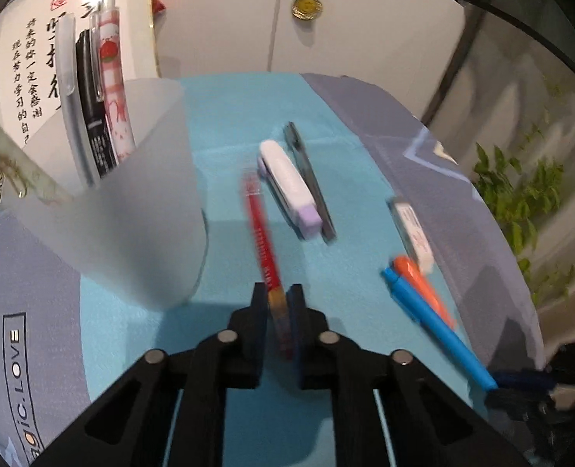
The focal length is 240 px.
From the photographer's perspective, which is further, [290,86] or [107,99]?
[290,86]

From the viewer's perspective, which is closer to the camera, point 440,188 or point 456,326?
point 456,326

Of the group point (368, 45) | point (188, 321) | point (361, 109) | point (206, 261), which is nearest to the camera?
point (188, 321)

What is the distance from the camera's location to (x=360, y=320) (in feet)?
0.422

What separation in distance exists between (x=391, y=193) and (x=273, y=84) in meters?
0.214

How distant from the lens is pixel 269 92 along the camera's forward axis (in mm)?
257

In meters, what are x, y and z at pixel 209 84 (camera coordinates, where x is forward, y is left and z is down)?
(0.254, 0.101, -0.194)

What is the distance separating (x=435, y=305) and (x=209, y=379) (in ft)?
0.459

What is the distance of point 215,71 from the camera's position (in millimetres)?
424

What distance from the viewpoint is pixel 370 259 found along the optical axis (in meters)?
0.152

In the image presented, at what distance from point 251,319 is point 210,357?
0.087 ft

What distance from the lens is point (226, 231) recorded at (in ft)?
0.482

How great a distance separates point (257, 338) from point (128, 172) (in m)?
0.068

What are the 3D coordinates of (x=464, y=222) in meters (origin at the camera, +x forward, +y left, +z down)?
(0.191, -0.179, -0.010)

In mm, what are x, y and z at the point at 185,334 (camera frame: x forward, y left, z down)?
(110, 54, 54)

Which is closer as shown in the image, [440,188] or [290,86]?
[440,188]

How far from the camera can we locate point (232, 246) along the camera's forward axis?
0.143 m

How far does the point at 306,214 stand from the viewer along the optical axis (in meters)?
0.140

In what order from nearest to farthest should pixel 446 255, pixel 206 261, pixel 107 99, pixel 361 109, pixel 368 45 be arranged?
1. pixel 107 99
2. pixel 206 261
3. pixel 446 255
4. pixel 361 109
5. pixel 368 45

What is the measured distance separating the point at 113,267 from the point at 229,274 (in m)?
0.072

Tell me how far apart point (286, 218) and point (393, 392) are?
0.405ft

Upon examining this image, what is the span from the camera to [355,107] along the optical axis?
27.0cm

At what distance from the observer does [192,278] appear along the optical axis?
118 millimetres
